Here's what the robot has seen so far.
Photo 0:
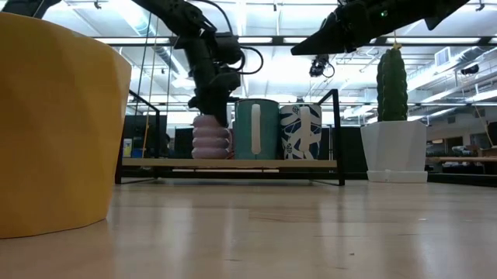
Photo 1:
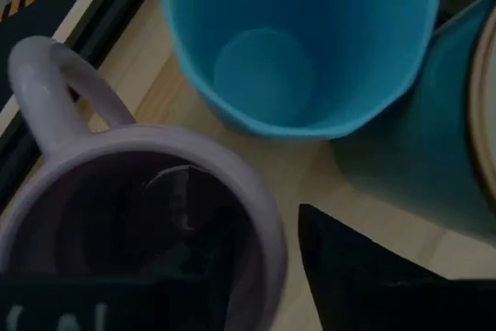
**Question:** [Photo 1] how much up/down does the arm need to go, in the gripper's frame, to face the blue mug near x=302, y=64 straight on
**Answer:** Up: 0.053 m.

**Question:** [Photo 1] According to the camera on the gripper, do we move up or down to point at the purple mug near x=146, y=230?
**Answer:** Down.

